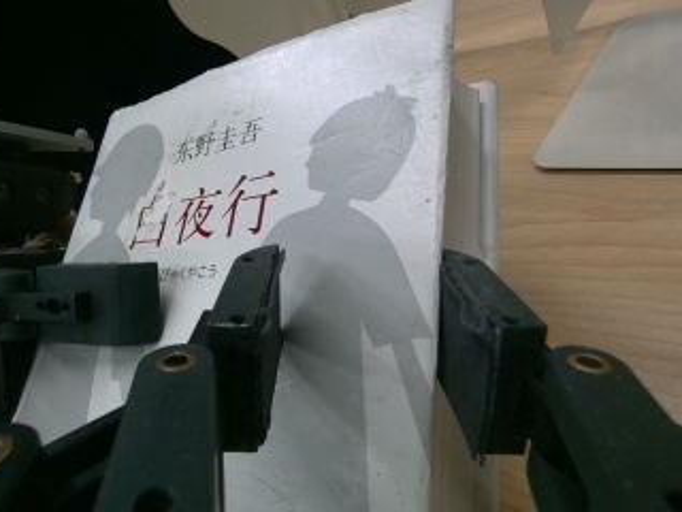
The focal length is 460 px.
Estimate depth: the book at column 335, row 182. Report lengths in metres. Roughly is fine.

approx. 0.11 metres

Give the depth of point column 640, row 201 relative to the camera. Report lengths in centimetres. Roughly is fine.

approx. 19 centimetres

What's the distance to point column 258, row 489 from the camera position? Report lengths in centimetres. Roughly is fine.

approx. 9 centimetres

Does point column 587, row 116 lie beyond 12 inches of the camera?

no

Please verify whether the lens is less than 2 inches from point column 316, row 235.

no

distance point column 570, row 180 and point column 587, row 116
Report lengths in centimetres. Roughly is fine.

approx. 4 centimetres

